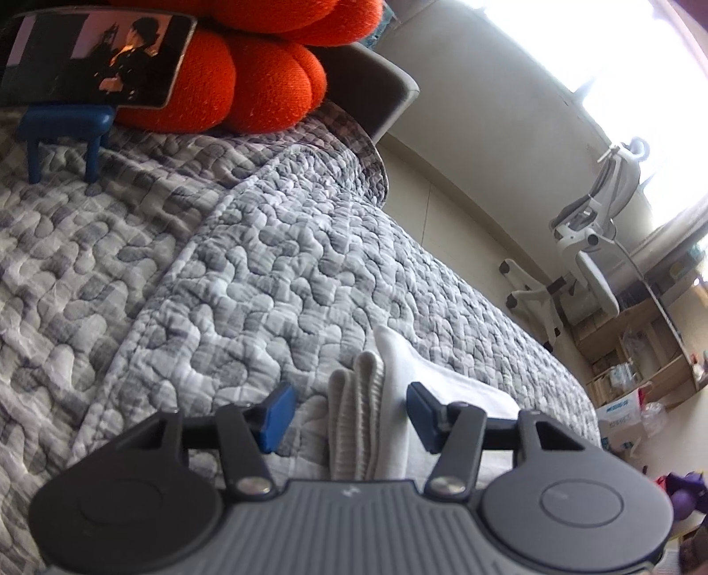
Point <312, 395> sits 17 cm from the camera.
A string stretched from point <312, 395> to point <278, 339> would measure 4 cm.
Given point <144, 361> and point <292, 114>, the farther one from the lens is point <292, 114>.
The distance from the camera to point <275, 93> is 27 cm.
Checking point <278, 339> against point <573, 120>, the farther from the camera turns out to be point <573, 120>.
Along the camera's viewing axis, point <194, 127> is 24 cm out.
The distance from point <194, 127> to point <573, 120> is 212 cm.
